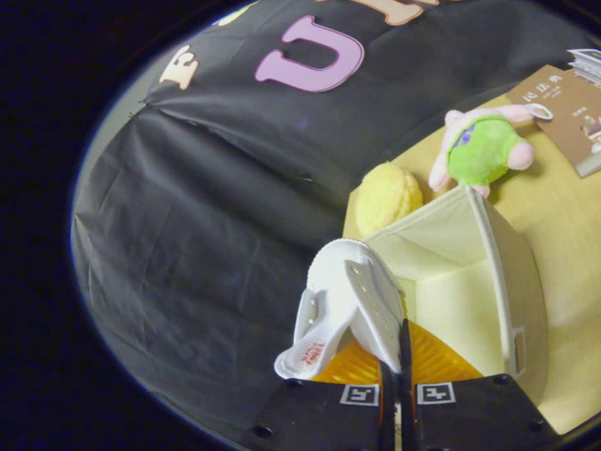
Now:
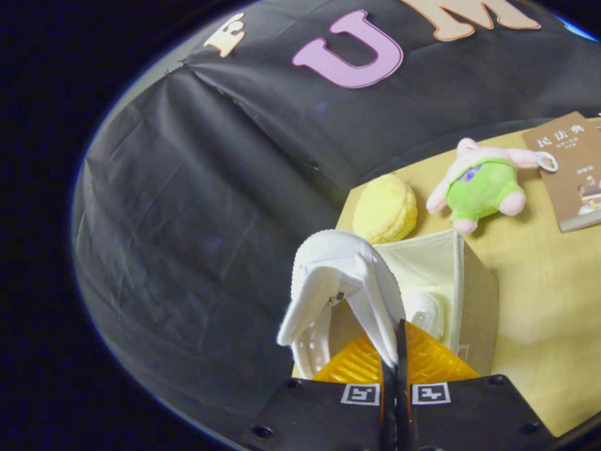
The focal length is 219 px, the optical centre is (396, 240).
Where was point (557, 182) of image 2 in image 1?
[558, 128]
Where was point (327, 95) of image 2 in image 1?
[301, 103]
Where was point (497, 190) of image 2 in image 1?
[499, 146]
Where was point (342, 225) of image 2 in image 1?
[348, 228]
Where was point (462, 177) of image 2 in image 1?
[458, 142]
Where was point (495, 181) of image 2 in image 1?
[495, 137]
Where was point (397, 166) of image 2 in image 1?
[391, 157]
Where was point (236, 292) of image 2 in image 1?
[258, 319]
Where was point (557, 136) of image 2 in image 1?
[540, 88]
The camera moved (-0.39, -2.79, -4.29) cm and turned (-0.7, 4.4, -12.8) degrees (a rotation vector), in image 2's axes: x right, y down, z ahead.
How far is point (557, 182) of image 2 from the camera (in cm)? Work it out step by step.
In image 1: (558, 128)
Lens distortion: too large to triangulate
Depth by eye ≈ 27.9 cm
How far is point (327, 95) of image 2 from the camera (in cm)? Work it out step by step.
In image 1: (301, 103)
Lens distortion: too large to triangulate
Depth by eye ≈ 54.5 cm
